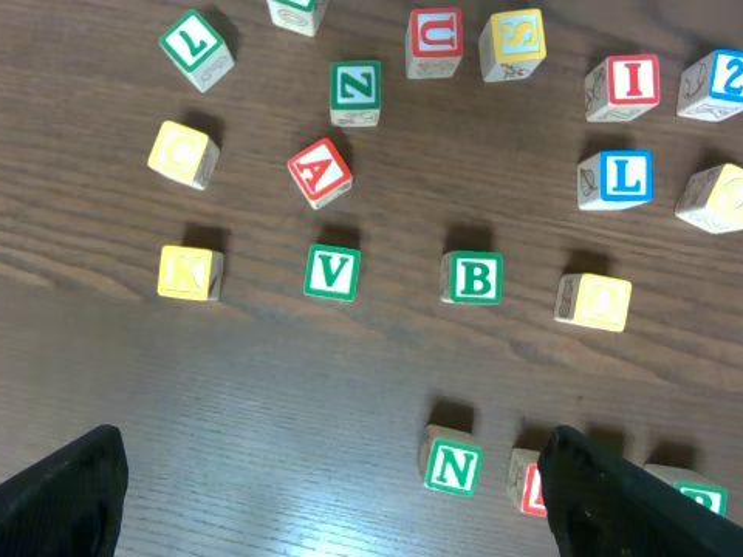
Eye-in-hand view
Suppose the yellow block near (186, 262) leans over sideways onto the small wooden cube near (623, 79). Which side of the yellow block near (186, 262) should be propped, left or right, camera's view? right
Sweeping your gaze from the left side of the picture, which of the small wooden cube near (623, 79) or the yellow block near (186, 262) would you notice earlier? the yellow block
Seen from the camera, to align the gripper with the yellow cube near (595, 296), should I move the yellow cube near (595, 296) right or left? left
